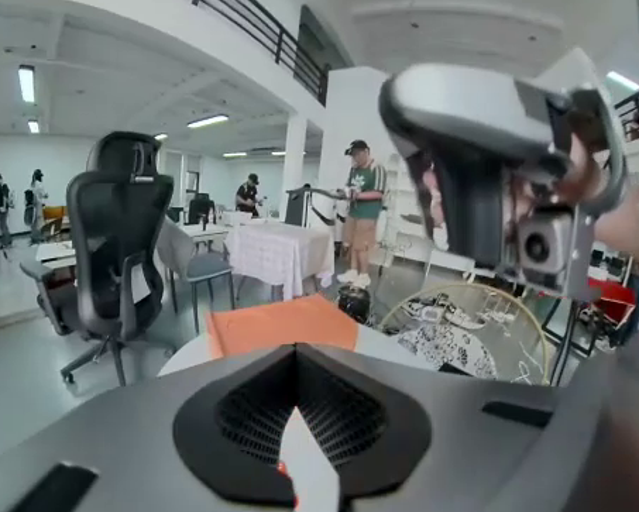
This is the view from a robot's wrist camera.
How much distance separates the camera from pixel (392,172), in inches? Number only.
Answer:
130.2
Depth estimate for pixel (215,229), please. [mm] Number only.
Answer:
2232
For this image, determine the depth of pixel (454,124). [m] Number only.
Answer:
0.069
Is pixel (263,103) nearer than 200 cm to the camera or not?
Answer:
No.
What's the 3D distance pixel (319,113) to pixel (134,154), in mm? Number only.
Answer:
3692
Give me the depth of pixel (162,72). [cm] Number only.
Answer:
174.2
